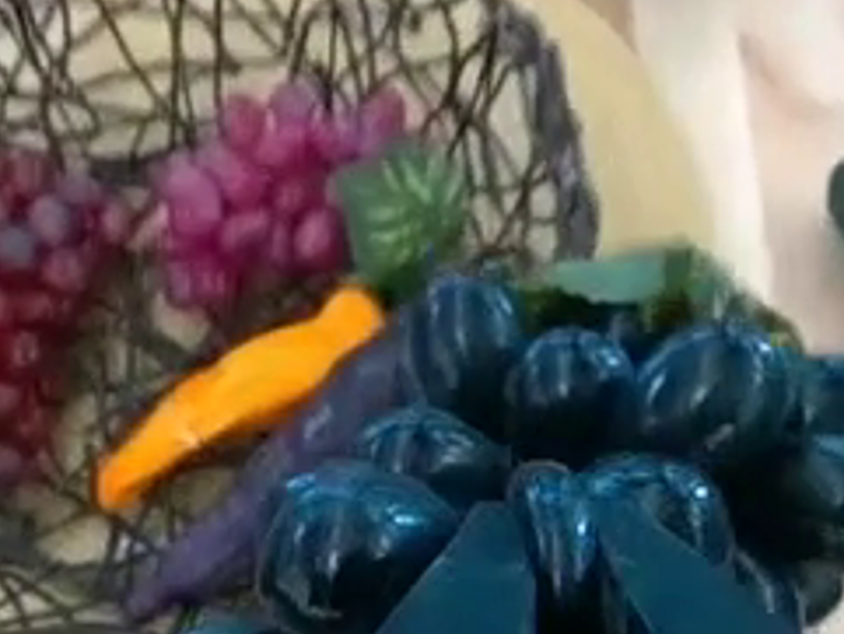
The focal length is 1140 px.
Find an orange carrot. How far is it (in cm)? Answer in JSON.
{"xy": [239, 401], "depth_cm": 40.6}
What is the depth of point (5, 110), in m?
0.492
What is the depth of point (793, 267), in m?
0.453
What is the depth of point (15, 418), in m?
0.428
